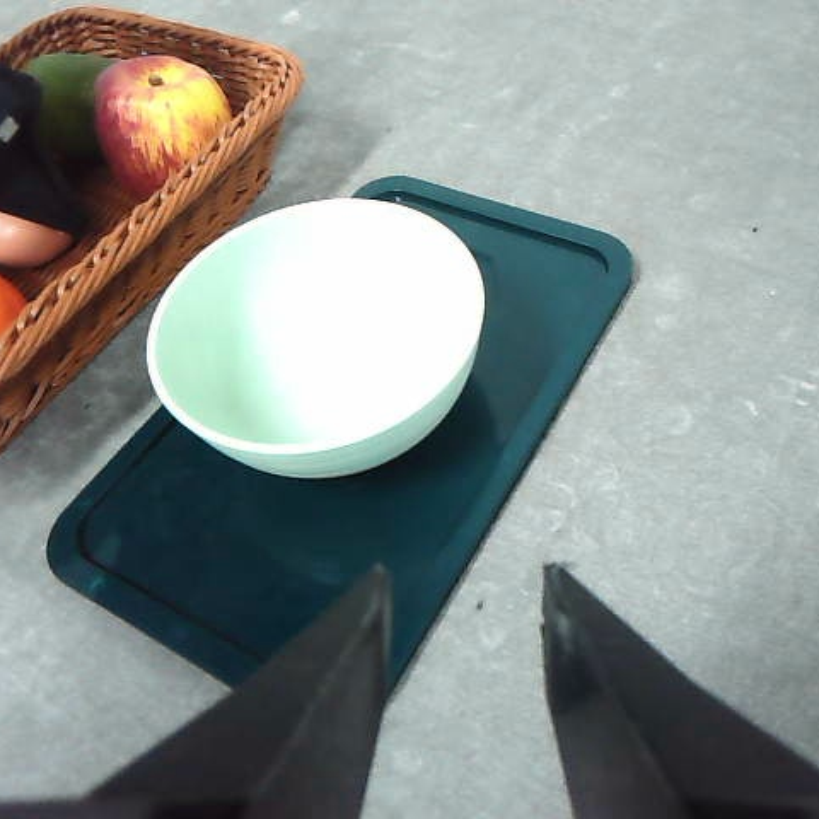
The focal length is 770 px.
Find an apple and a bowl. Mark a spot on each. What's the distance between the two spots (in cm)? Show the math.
Apple: at (162, 110), depth: about 37.9 cm
Bowl: at (314, 340), depth: about 35.8 cm
Difference in the image plane: about 13.8 cm
Depth difference = 37.9 - 35.8 = 2.1 cm
Distance = sqrt(difference in the image plane^2 + depth difference^2) = sqrt(13.8^2 + 2.1^2) = 14.0 cm
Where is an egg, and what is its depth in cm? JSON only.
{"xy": [11, 239], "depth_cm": 39.1}
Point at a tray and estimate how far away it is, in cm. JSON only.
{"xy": [212, 553], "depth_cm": 31.5}
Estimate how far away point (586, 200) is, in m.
0.42
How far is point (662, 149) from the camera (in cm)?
43.8
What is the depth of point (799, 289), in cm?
36.9
